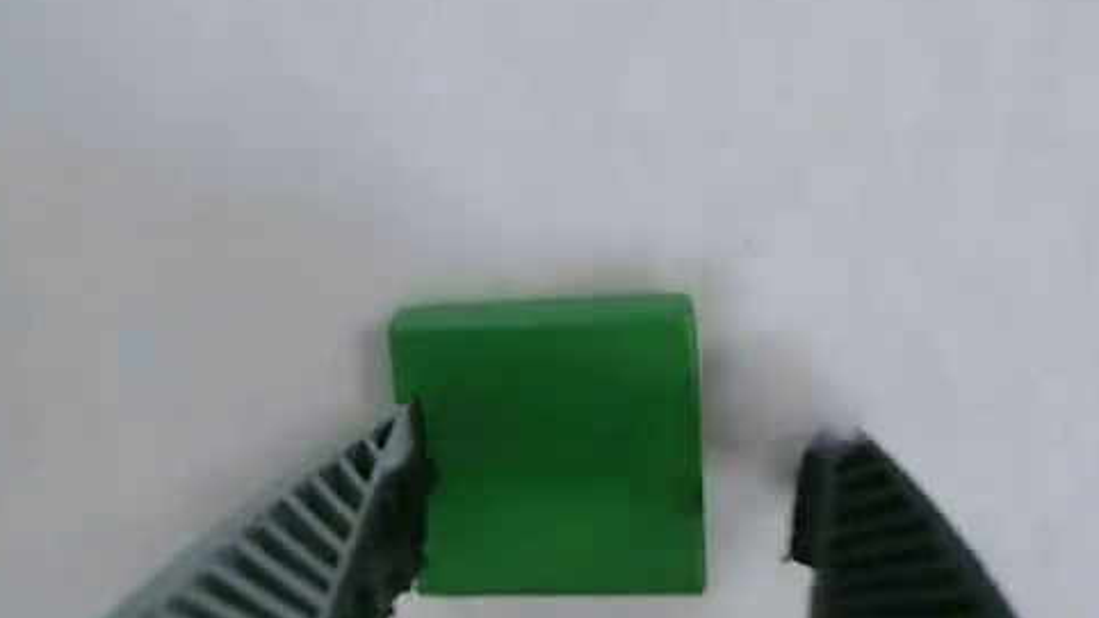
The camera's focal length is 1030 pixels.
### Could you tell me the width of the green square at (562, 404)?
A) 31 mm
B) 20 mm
A

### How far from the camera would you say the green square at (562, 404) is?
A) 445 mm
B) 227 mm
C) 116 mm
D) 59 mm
C

